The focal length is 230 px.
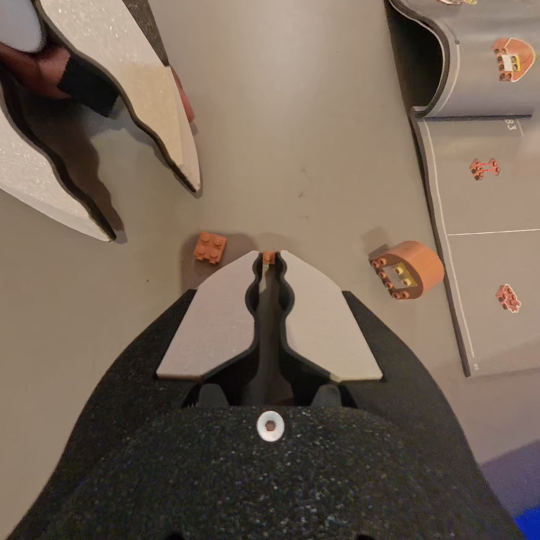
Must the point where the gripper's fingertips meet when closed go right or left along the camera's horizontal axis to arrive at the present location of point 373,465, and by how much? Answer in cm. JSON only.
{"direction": "right", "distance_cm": 2.1}

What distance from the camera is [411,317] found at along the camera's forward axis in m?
0.151

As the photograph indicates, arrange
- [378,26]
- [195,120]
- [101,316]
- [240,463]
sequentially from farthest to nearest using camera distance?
[378,26], [195,120], [101,316], [240,463]

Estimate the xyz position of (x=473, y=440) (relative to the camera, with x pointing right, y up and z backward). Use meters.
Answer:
(0.126, -0.106, -0.141)

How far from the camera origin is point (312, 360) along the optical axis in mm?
68

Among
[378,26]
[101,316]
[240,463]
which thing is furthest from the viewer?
[378,26]

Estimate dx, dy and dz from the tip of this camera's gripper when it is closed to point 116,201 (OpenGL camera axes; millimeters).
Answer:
(-99, 35, -2)

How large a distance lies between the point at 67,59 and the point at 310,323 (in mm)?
177

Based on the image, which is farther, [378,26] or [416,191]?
[378,26]

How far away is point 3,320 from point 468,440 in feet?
0.937

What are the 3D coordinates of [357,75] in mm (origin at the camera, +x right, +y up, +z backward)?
(69, 153, -179)

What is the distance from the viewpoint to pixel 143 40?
0.307 feet

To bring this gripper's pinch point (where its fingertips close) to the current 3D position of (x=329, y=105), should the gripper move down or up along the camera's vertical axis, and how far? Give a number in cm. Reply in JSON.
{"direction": "up", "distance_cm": 11.5}

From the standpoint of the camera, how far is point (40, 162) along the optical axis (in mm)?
94

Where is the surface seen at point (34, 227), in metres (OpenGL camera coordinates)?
(-0.144, 0.026, -0.139)

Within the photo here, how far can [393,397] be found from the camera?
59 mm

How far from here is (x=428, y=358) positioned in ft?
0.483

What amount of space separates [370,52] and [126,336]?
10.87 inches

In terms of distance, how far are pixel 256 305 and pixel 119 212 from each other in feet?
0.358

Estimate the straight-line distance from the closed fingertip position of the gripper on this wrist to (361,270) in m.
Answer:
0.063

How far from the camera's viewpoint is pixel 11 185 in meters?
0.094

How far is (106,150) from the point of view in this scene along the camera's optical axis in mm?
151

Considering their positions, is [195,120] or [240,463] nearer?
[240,463]

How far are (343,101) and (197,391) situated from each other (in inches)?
8.33

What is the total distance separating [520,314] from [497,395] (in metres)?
0.057

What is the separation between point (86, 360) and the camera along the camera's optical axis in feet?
0.425

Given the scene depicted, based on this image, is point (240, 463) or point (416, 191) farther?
point (416, 191)
